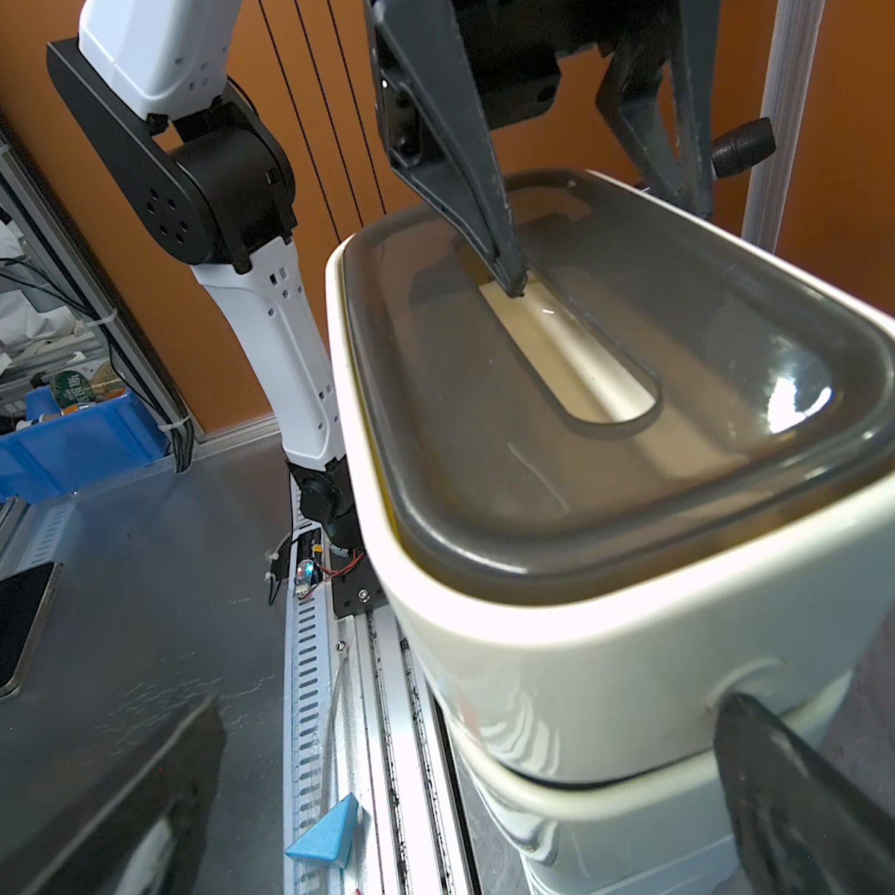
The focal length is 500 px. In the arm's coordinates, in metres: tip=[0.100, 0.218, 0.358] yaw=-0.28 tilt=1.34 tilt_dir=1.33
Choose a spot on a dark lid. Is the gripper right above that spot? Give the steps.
Dark lid: pixel (608, 424)
Where the gripper would land: (474, 723)
Gap right in the picture ≈ 0.034 m
Gap up in the picture ≈ 0.044 m
Picture right, in the arm's axes = (cos(yaw), sin(yaw)) = (cos(-0.28), sin(-0.28)) = (0.961, -0.276)
Picture up, in the arm's axes = (-sin(yaw), cos(yaw)) = (0.276, 0.961)
Move = gap right × picture right + gap up × picture up = 0.034 × (0.961, -0.276) + 0.044 × (0.276, 0.961) = (0.045, 0.033) m
Target = tip + move = (0.100, 0.218) + (0.045, 0.033) = (0.145, 0.251) m
Length of the move = √(0.045² + 0.033²) = 0.056 m
Lined up (within 0.02 m)? 0.056 ≥ 0.02, so no
